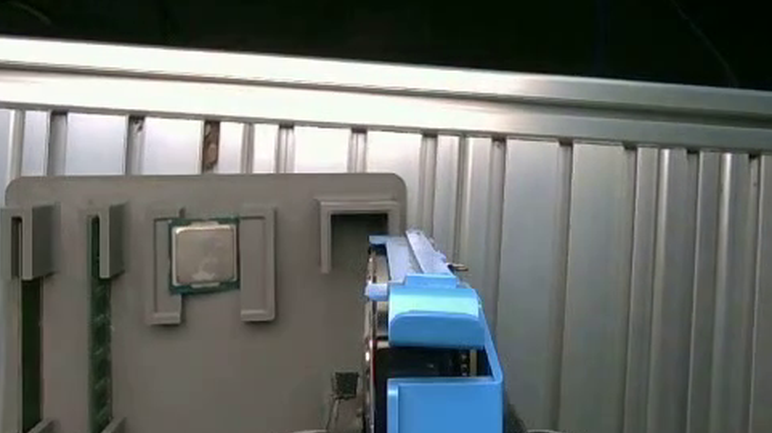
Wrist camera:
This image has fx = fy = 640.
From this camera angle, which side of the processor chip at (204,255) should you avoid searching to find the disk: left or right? left
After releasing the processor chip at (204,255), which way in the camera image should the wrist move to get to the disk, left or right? right
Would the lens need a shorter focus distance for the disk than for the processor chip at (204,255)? yes
